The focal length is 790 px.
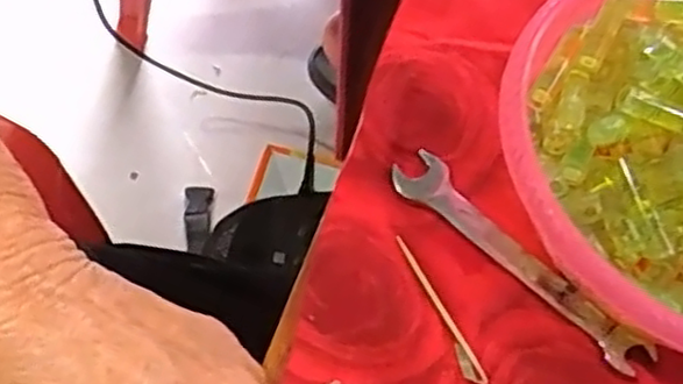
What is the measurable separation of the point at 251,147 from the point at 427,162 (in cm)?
60.3

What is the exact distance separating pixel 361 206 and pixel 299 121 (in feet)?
1.932

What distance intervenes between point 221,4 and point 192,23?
55mm

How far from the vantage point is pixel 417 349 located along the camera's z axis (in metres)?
0.285

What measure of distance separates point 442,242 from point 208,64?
2.235ft

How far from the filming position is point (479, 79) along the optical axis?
34.5 cm

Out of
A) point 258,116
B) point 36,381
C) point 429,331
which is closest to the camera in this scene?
point 36,381

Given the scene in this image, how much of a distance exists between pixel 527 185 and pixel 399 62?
95mm

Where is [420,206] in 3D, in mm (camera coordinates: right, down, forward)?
(31, 6, 317)

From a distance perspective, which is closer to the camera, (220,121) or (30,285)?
(30,285)

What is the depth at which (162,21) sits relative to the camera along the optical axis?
94.6cm

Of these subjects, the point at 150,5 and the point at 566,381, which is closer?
the point at 566,381

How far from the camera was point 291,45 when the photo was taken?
3.212 feet

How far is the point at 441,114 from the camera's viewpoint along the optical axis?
33.4cm

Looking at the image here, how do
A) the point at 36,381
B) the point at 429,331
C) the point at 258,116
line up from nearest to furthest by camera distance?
the point at 36,381
the point at 429,331
the point at 258,116

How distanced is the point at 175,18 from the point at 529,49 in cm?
74.3

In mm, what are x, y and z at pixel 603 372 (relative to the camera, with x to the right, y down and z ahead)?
(95, 66, 291)

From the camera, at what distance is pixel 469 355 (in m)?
0.289

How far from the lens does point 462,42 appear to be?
354 millimetres

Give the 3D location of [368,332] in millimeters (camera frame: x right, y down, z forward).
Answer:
(10, 51, 289)

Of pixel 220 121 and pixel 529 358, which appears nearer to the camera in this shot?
pixel 529 358

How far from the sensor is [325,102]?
91.2 centimetres

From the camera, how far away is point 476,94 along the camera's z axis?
34.1cm
